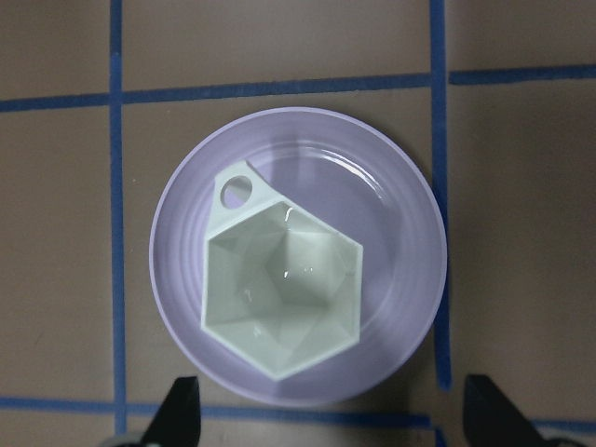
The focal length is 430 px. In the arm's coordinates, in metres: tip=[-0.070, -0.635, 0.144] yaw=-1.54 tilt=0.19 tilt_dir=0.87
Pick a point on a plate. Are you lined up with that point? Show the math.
Plate: at (333, 165)
Spot straight below the gripper: (340, 347)
Gap right in the picture ≈ -0.008 m
Gap up in the picture ≈ 0.101 m
Picture right, in the arm's axes = (cos(yaw), sin(yaw)) = (cos(-1.54), sin(-1.54)) = (0.031, -1.000)
Picture up, in the arm's axes = (-sin(yaw), cos(yaw)) = (1.000, 0.031)
Move = gap right · picture right + gap up · picture up = -0.008 · (0.031, -1.000) + 0.101 · (1.000, 0.031) = (0.101, 0.011) m
Target = tip + move = (-0.070, -0.635) + (0.101, 0.011) = (0.031, -0.624) m
Length of the move = √(0.101² + 0.011²) = 0.102 m
Lined up (within 0.02 m)? 0.102 ≥ 0.02, so no
